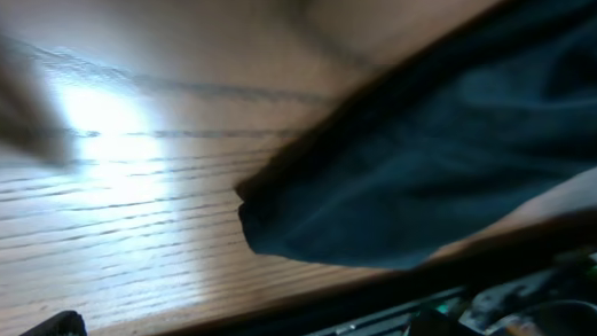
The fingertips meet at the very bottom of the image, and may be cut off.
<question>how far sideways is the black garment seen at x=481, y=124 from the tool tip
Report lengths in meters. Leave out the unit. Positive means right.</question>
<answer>+0.11</answer>
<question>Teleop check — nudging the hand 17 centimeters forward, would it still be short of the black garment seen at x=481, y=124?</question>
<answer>No.</answer>
